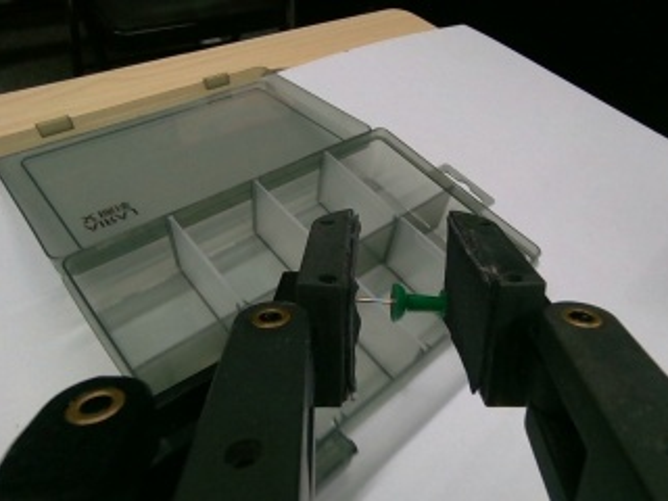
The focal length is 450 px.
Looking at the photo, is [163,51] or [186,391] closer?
[186,391]

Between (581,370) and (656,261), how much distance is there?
1.027 feet

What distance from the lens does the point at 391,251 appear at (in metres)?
0.258

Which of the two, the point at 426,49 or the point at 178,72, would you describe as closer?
the point at 178,72

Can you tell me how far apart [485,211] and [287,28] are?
983 mm

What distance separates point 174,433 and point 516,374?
58 millimetres

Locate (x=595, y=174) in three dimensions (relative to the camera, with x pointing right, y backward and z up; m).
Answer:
(0.220, -0.361, 0.064)

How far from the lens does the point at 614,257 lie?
0.300 meters

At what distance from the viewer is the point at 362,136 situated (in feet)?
0.945

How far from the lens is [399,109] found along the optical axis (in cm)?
38.3

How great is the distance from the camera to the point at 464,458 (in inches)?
8.03

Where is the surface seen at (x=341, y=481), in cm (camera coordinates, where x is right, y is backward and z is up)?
(0.3, -19.3, -9.8)

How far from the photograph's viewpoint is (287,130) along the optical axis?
12.94 inches

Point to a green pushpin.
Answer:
(412, 303)

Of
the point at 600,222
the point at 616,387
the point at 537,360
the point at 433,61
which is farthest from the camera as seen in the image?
the point at 433,61

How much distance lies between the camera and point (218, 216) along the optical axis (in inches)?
9.85

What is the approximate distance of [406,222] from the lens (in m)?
0.238

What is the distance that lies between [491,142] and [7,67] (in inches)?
63.40

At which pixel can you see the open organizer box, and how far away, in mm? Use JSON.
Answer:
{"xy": [193, 165], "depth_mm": 297}
